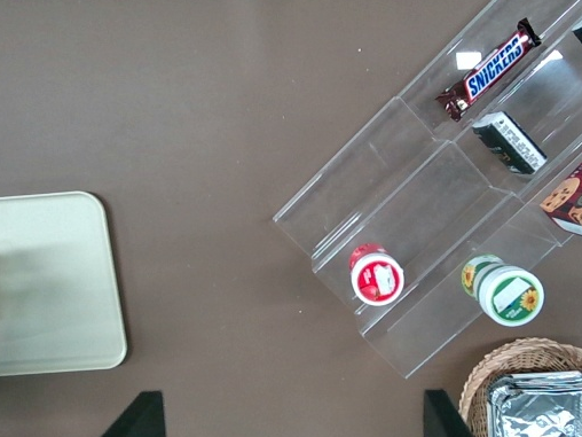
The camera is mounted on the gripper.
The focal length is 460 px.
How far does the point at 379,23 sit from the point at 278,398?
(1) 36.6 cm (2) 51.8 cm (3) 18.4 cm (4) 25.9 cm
2
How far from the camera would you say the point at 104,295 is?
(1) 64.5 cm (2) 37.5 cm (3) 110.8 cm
1
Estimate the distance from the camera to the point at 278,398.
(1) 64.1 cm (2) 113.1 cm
1
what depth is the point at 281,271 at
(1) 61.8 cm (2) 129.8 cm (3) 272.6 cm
1
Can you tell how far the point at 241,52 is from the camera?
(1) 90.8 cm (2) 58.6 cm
2
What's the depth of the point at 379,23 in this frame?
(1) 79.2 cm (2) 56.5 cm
2
